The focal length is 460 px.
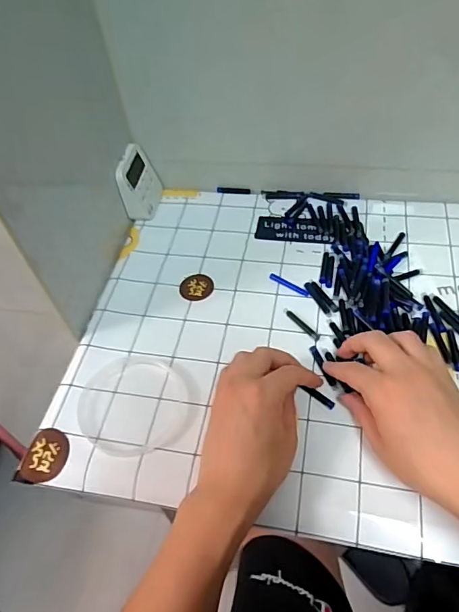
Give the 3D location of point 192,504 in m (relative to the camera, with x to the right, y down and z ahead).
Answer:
(-0.028, 0.150, 0.351)

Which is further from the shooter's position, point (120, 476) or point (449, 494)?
point (120, 476)

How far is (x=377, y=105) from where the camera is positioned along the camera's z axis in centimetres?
55.2

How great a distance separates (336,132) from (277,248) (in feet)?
0.536

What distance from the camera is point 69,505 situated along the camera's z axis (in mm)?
1412

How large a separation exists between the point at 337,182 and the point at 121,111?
0.293m

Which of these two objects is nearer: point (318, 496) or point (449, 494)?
point (449, 494)

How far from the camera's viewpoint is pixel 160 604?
310 millimetres

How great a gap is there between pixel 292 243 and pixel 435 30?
0.269 meters

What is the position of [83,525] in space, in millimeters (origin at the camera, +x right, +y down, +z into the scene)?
(-451, 676, 1432)

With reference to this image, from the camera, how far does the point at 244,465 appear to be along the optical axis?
0.351m

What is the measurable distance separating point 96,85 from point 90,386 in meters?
0.367

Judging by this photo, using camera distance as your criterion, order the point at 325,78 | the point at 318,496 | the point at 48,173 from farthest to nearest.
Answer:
the point at 48,173 → the point at 325,78 → the point at 318,496

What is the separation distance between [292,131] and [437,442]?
1.358ft

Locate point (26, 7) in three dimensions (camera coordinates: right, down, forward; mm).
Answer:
(-218, -320, 497)

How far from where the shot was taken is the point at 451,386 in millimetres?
368

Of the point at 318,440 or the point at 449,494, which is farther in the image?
the point at 318,440

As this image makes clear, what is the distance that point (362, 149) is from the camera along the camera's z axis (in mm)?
585

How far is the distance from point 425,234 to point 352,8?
265 millimetres

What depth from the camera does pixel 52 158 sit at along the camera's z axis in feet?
1.984

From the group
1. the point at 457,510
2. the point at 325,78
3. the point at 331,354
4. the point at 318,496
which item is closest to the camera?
the point at 457,510

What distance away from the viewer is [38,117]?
0.577 m

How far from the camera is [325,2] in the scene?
499 millimetres
